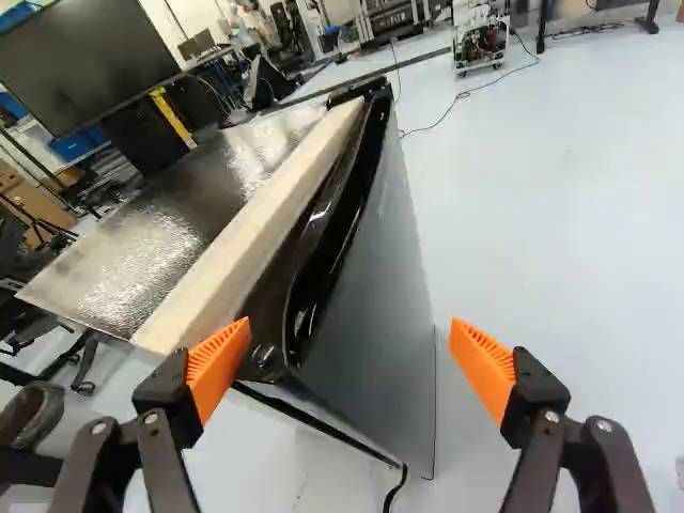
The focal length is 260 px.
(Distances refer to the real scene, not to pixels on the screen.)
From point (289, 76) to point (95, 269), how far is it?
6.409 meters

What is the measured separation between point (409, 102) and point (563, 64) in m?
1.309

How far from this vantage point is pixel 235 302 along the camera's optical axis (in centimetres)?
19.7

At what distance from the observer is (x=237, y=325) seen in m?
0.164

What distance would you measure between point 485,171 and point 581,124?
66.9 centimetres

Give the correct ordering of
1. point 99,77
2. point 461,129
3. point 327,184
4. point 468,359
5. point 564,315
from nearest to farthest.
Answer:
point 468,359, point 327,184, point 564,315, point 461,129, point 99,77

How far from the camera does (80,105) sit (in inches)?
95.53

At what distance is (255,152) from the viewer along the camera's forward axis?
1.225ft

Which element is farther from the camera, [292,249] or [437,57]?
[437,57]

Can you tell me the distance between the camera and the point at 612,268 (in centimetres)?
89.8

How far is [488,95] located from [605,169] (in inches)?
52.66

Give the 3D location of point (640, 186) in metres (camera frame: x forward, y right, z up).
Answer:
(1.083, 1.270, 0.355)

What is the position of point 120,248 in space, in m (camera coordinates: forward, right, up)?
(0.289, -0.268, 0.021)

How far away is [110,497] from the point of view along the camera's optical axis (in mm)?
87

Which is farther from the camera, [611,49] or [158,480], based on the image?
[611,49]

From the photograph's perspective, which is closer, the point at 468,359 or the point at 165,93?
the point at 468,359

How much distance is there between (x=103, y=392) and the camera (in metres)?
1.230

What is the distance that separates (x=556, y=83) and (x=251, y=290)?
2.769 meters

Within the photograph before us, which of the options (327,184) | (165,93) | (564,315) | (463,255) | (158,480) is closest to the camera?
(158,480)

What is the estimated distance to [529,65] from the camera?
7.519ft

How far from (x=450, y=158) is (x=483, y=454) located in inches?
63.58

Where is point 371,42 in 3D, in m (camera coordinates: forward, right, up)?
(4.704, 0.349, 4.202)

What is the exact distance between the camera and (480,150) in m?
1.643
